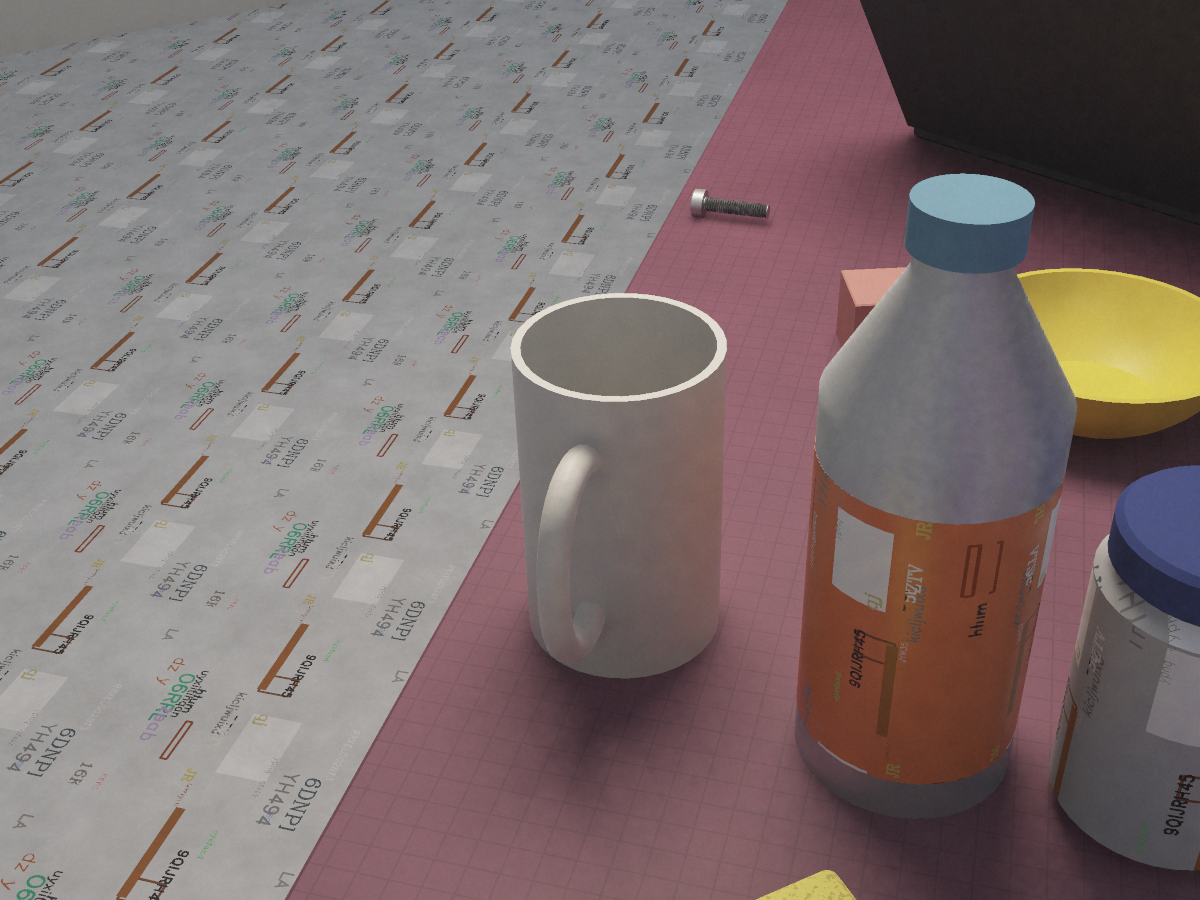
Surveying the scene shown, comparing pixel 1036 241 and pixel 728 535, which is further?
pixel 1036 241

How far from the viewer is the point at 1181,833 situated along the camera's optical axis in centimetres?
39.0

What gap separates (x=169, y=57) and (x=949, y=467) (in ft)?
10.054

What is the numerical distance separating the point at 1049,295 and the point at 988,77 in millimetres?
182

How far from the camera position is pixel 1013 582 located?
37.8cm

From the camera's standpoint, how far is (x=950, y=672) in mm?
390

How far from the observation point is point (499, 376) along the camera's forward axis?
1950mm

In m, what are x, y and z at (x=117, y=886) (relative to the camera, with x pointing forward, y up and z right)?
(1.248, -0.385, -0.426)

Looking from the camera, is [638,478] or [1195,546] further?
[638,478]

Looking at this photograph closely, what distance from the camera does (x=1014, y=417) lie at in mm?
352

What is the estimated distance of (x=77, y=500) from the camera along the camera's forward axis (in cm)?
173.3

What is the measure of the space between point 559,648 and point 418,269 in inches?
72.83

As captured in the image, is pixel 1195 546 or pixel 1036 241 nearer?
pixel 1195 546

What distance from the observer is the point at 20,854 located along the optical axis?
1.280 metres

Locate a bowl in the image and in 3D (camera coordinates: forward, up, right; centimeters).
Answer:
[1121,347], at (62.8, 4.6, 23.2)

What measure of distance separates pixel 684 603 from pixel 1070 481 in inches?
7.49

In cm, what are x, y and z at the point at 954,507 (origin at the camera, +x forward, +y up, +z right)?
(35.8, -1.5, 9.0)

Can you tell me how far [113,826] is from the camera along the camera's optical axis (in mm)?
1305

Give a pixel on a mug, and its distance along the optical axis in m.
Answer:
(625, 479), 0.430 m
